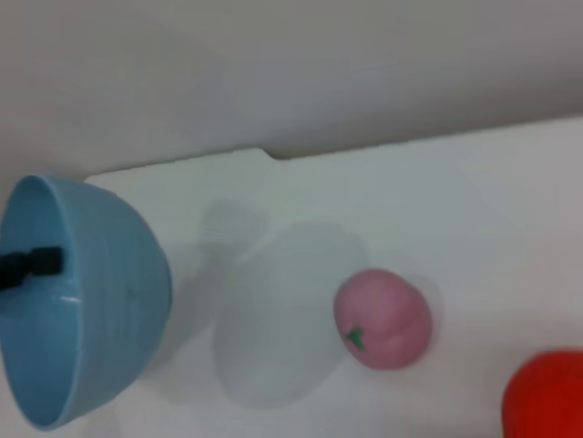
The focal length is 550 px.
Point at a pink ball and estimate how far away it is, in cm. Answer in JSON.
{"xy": [383, 319], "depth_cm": 32.3}
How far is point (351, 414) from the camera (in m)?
0.353
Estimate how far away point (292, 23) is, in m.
0.397
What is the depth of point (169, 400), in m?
0.465
